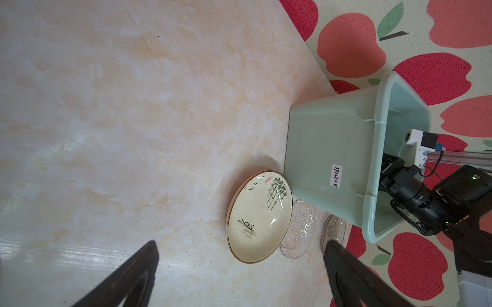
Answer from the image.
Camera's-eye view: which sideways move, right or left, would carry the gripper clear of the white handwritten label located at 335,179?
left

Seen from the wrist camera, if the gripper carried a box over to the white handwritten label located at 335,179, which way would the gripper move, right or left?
right

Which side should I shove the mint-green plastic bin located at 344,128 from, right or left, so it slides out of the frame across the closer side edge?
left

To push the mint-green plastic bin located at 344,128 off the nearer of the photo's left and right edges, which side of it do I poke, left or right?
left

